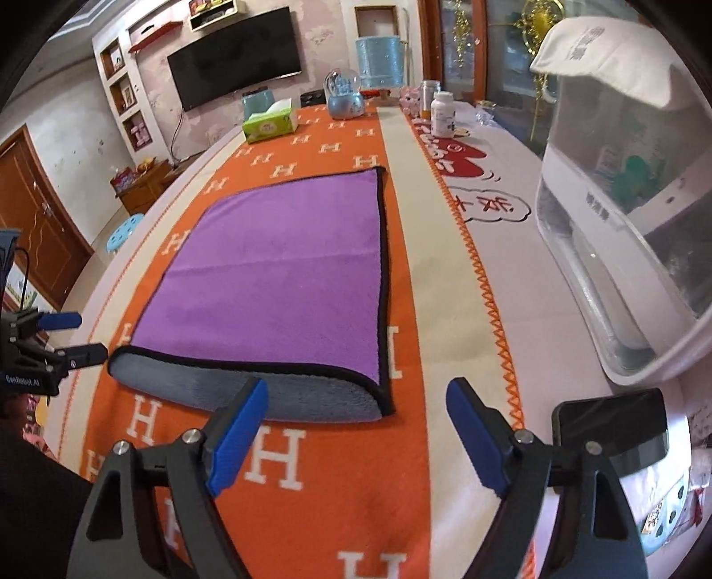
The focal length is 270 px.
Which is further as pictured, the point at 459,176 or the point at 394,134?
the point at 394,134

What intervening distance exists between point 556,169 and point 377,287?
218 millimetres

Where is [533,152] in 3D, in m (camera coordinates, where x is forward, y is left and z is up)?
(0.437, -0.389, 0.338)

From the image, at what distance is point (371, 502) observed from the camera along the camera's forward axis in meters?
0.14

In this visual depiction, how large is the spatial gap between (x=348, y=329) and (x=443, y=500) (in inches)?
5.89

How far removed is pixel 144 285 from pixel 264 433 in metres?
0.29

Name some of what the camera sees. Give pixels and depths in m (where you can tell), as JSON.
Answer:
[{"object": "white appliance", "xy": [623, 232]}, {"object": "blue snow globe", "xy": [345, 96], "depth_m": 0.558}, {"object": "black phone", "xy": [614, 428]}]

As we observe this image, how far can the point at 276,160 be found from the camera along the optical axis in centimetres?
47.4

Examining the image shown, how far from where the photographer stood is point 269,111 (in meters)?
0.57

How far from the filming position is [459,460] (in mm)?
153

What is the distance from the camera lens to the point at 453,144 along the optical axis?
454 mm

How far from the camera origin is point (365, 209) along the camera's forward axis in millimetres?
318

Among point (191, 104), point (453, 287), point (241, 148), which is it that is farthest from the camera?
point (191, 104)

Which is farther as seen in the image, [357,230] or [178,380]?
[357,230]

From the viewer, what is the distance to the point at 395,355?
207mm

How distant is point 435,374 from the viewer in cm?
19.4

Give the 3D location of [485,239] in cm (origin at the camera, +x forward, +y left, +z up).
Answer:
(27.6, -14.4, 7.5)

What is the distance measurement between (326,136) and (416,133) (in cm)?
19.9
